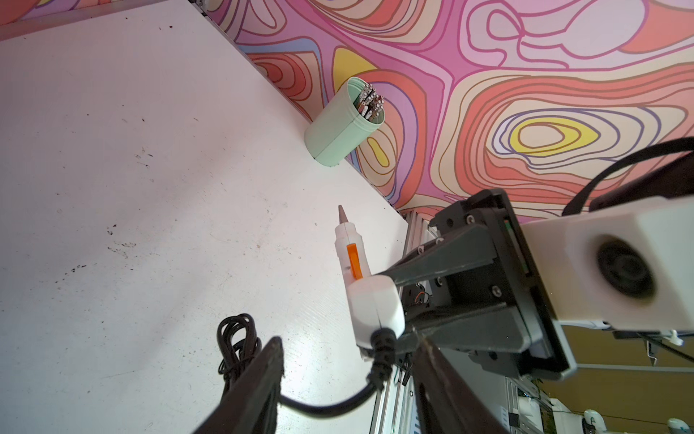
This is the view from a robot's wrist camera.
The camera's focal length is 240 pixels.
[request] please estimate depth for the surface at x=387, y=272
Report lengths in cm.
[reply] I'd estimate 13.3 centimeters.
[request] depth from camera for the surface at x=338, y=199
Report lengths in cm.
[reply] I'd estimate 56.0 centimeters.
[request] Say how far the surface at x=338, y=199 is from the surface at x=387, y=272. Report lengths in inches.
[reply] Close to 17.1 inches.
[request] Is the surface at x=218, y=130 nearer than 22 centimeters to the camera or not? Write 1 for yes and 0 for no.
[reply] 0
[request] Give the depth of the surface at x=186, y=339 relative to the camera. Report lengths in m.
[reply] The camera is 0.302 meters from the surface at x=186, y=339.
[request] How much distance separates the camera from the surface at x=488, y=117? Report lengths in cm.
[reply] That's 51.1 centimeters.
